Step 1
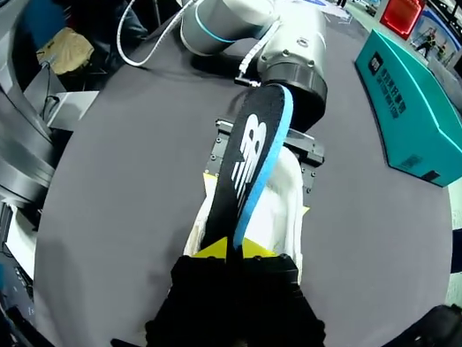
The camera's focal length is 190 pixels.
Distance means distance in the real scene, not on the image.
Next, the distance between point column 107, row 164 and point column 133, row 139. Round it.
6 cm.

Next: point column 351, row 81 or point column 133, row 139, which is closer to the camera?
Point column 133, row 139.

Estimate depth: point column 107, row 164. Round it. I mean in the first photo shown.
25 cm.

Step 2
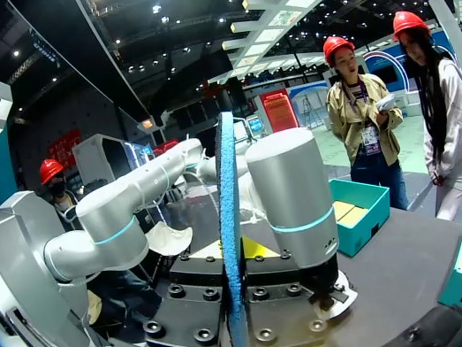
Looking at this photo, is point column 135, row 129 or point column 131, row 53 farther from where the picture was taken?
Point column 135, row 129.

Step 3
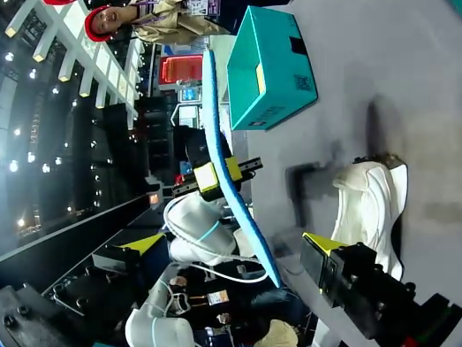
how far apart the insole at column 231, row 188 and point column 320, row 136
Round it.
35 cm.

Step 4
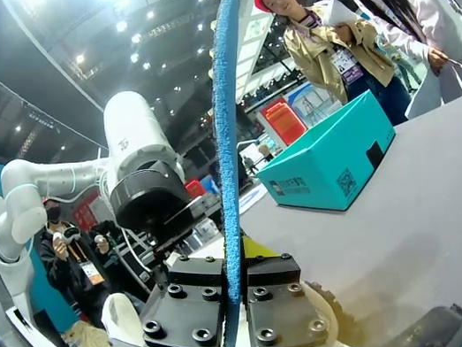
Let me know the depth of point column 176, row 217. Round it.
20 cm.

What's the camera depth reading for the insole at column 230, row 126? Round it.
7 cm.

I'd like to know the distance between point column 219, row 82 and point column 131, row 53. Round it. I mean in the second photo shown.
414 cm.

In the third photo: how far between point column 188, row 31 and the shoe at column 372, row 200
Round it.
107 cm.

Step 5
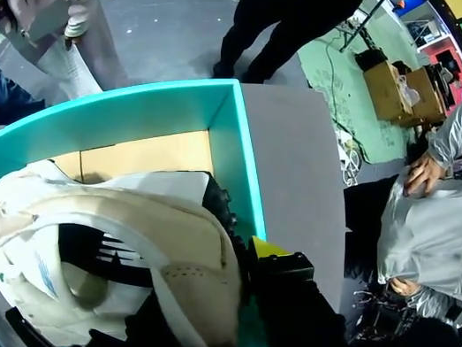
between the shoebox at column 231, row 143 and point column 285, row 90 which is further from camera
Point column 285, row 90.

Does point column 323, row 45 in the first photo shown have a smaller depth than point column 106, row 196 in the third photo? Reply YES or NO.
YES.

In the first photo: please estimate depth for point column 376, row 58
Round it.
29 cm.

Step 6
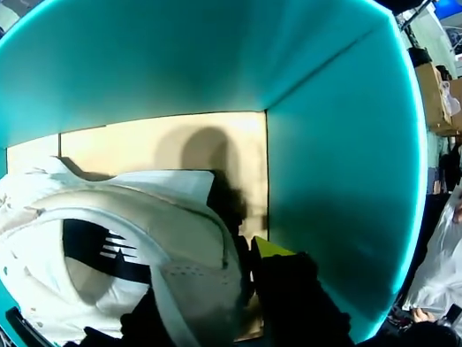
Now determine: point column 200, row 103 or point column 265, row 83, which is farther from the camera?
Point column 200, row 103.

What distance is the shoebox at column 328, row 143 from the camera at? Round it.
8 cm.

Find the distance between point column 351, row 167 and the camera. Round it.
6 cm.

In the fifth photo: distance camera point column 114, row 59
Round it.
50 cm.

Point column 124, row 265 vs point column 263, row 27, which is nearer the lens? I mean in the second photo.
Point column 124, row 265.

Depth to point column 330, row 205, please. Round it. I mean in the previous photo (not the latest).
35 cm.

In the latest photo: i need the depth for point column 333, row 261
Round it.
7 cm.

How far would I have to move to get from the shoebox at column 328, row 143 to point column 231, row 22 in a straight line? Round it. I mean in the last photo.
7 cm.

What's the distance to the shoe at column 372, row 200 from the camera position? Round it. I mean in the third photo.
19 cm.

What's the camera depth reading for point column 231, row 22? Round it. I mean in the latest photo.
5 cm.

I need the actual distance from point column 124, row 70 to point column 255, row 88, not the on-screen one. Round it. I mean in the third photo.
861 cm.

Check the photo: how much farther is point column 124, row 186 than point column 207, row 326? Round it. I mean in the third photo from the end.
11 cm.

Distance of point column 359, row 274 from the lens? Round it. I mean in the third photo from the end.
16 cm.

